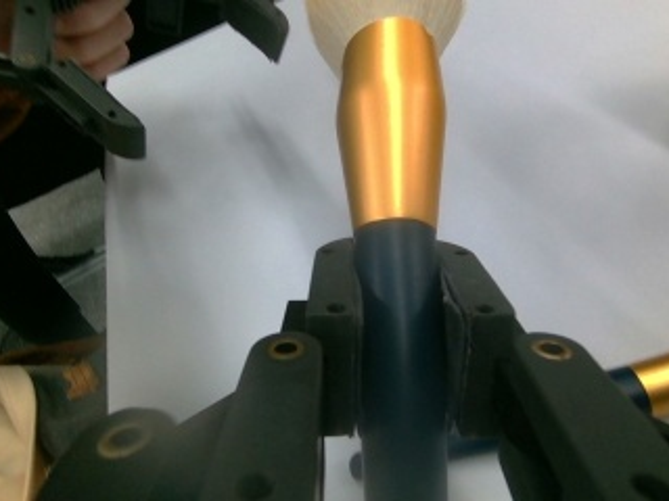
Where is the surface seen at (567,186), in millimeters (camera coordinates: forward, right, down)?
(211, 111, -30)

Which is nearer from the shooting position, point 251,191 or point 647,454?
point 647,454

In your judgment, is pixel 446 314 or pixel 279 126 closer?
pixel 446 314

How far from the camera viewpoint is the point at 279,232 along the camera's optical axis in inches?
9.87

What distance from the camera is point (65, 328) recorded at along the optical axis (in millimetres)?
501

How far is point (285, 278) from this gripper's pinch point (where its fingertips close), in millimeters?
123

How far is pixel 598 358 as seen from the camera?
161 mm

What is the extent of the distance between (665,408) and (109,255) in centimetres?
28.2

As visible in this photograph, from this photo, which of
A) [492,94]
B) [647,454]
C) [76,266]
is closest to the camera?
[647,454]

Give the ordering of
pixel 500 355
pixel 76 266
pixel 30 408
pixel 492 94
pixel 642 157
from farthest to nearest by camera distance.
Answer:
pixel 76 266 → pixel 30 408 → pixel 492 94 → pixel 642 157 → pixel 500 355

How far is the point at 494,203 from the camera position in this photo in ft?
0.717

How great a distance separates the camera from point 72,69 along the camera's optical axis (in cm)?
17.2

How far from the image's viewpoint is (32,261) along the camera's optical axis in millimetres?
448

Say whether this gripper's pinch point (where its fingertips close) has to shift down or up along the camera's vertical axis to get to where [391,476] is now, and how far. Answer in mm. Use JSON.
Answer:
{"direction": "down", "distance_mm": 31}

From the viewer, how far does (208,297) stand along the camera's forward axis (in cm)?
23.6

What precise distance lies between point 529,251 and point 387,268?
13.9 cm

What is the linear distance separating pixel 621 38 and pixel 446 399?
0.929 ft

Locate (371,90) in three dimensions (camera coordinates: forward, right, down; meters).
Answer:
(0.090, 0.007, -0.032)

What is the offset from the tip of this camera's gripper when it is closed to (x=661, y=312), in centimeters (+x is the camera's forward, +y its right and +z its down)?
(5.2, 11.0, 1.5)

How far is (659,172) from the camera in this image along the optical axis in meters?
0.200

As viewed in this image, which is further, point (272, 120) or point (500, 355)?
point (272, 120)

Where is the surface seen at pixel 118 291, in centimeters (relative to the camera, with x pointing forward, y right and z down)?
(25.7, -12.1, 2.3)

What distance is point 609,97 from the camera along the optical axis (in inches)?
9.36

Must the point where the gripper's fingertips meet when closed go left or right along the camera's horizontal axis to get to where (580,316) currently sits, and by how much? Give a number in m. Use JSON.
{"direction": "right", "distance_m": 0.083}

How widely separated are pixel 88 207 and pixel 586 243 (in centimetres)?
168.4

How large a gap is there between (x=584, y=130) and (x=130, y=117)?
0.214 meters

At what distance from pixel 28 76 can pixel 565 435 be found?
0.201 metres
